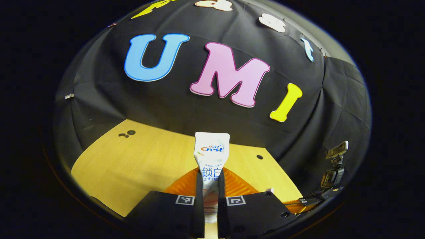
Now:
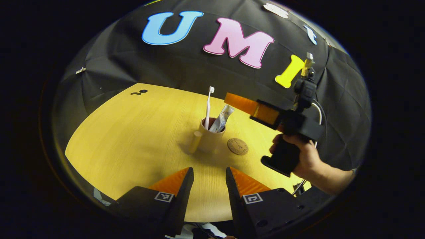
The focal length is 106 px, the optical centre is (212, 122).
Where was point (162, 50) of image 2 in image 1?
[146, 88]
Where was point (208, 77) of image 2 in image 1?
[197, 121]
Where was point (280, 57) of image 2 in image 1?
[275, 89]
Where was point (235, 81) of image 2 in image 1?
[226, 122]
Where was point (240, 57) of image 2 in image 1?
[232, 96]
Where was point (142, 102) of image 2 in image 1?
[131, 148]
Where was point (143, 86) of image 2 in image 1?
[132, 125]
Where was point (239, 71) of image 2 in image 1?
[230, 113]
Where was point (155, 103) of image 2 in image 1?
[143, 151]
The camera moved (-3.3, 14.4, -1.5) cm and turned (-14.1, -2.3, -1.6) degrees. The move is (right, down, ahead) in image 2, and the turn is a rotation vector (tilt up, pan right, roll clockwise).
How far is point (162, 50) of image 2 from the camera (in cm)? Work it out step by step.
In image 1: (146, 88)
Lens distortion: too large to triangulate
Estimated depth ≈ 42.0 cm
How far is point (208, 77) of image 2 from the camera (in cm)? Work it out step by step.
In image 1: (197, 121)
Lens distortion: too large to triangulate
Estimated depth ≈ 58.5 cm
